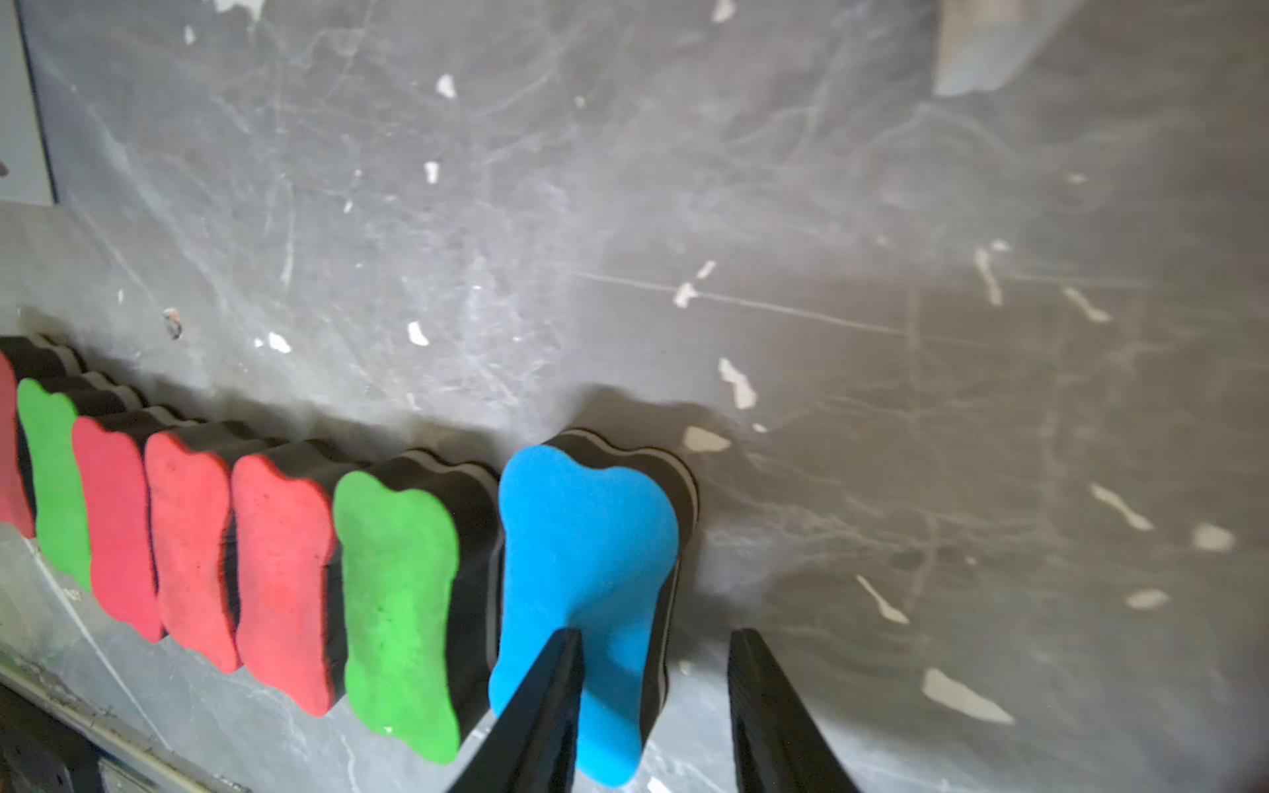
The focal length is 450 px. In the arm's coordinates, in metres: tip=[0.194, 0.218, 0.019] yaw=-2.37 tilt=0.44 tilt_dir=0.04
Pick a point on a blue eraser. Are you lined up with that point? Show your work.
Blue eraser: pixel (583, 534)
Going straight down, the gripper lands at: (650, 653)
Gap right in the image ≈ -0.013 m
Gap up in the image ≈ 0.025 m
Image right, in the arm's axes = (cos(yaw), sin(yaw)) = (cos(-2.37), sin(-2.37)) = (-0.717, -0.697)
Image up, in the arm's axes = (-sin(yaw), cos(yaw)) = (0.697, -0.717)
Move = gap right * image right + gap up * image up = -0.013 * (-0.717, -0.697) + 0.025 * (0.697, -0.717) = (0.027, -0.009) m
Target = tip + move = (0.194, 0.218) + (0.027, -0.009) = (0.221, 0.209) m
Length of the move = sqrt(0.027^2 + (-0.009)^2) = 0.028 m
Lined up (within 0.02 m)? 0.028 >= 0.02, so no
